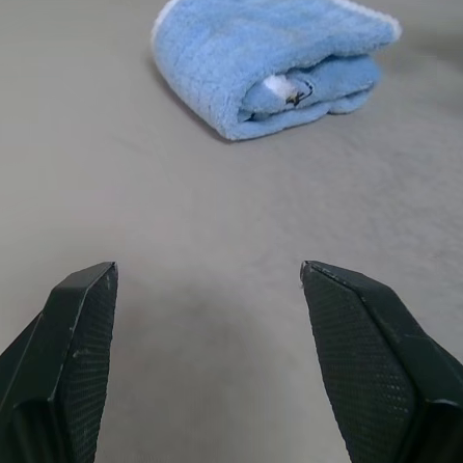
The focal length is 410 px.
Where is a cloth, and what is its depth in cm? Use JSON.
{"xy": [265, 62], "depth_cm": 22.3}
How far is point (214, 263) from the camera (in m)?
0.170
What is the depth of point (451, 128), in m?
0.249
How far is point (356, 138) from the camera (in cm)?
23.7
